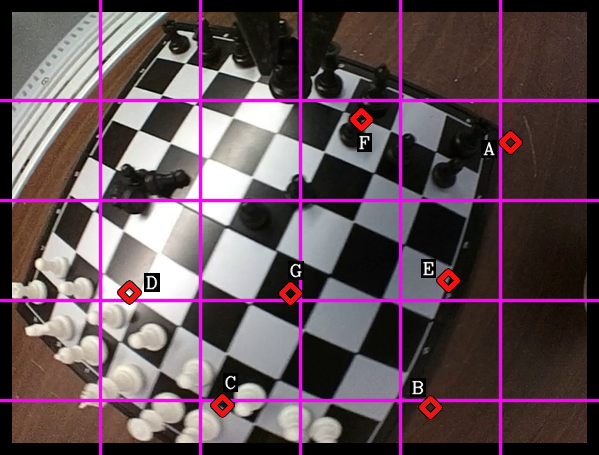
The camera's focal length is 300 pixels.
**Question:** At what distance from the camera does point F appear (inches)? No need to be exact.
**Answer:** approx. 6 inches

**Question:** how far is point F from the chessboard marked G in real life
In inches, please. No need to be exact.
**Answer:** approx. 4 inches

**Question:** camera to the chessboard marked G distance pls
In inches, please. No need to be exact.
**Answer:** approx. 6 inches

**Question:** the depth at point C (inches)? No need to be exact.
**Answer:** approx. 6 inches

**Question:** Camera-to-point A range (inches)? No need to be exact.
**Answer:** approx. 7 inches

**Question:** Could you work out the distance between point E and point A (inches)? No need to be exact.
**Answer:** approx. 5 inches

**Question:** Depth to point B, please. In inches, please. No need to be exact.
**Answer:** approx. 6 inches

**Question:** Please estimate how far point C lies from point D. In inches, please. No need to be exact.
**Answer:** approx. 3 inches

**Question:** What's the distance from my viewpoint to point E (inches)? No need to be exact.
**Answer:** approx. 6 inches

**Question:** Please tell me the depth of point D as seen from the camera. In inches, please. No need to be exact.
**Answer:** approx. 6 inches

